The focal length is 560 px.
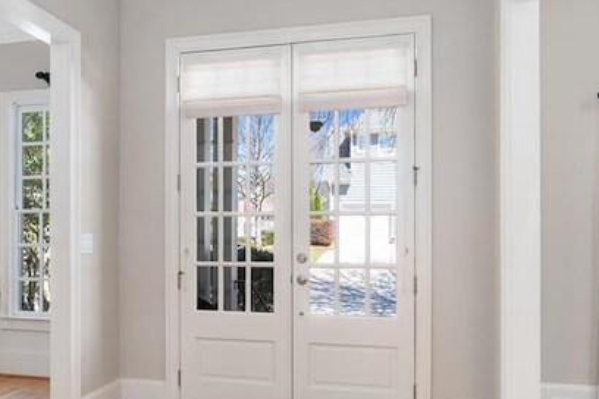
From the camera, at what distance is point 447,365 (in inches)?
135

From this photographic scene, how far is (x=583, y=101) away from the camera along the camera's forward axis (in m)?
3.91

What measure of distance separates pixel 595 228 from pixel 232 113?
2529 mm

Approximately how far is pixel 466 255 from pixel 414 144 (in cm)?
75

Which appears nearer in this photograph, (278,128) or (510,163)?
(510,163)

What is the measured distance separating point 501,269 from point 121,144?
8.51 ft

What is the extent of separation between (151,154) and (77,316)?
4.00 ft

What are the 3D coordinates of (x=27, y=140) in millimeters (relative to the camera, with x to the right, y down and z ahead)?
(-2439, -533, 4863)

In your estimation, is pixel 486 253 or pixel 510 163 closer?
pixel 510 163

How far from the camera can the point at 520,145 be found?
2831mm

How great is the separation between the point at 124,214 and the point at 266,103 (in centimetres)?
127

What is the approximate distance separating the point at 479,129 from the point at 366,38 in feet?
2.97

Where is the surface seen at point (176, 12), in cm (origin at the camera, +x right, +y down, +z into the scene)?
(-85, -129, 389)

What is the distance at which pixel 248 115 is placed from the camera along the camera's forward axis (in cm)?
376

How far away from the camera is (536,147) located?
2.82 meters

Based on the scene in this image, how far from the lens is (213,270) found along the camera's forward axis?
3.76 m

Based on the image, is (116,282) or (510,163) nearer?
(510,163)

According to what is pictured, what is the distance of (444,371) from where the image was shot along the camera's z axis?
342cm

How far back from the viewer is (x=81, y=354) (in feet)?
10.9

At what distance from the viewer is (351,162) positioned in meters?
3.61

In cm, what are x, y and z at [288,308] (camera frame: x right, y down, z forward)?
(-8, 72, 362)
